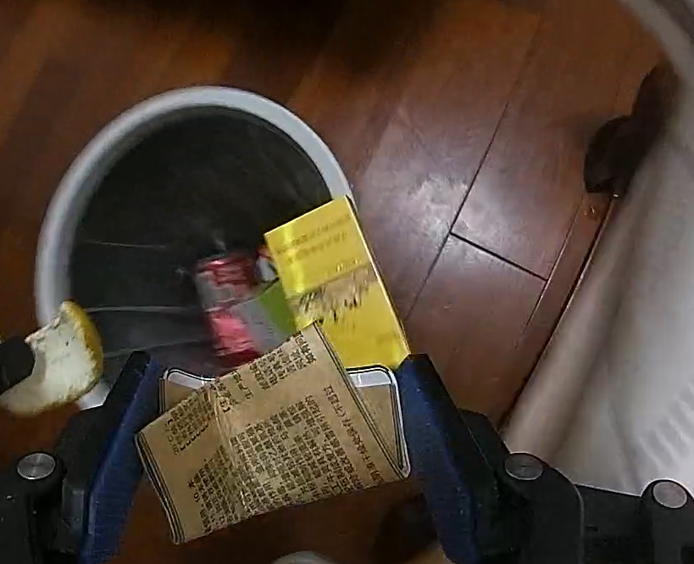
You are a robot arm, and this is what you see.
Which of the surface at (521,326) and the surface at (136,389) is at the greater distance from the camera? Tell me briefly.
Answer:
I'd go with the surface at (521,326).
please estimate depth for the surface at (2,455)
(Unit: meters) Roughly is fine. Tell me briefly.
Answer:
0.65 m, roughly.
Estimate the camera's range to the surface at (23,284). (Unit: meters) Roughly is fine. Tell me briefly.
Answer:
It's 0.68 m away.
